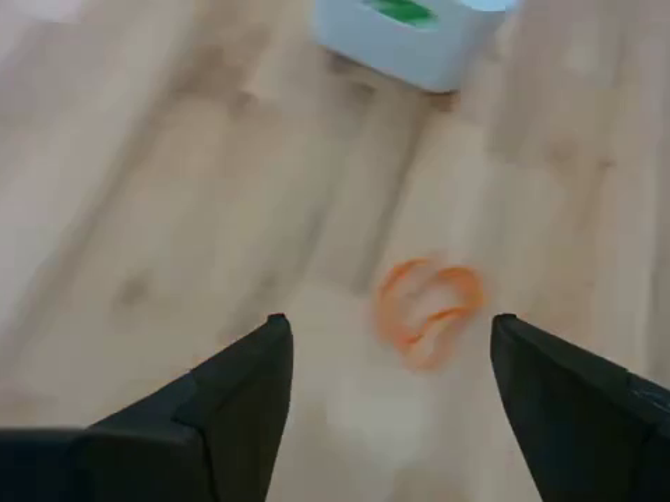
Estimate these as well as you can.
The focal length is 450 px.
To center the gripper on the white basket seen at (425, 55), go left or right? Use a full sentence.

From the hand's current position, the white basket seen at (425, 55) is to the right.

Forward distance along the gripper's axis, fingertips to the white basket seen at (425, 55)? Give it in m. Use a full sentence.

Only counting the approach direction, the white basket seen at (425, 55) is forward of the fingertip plane by 0.235 m.

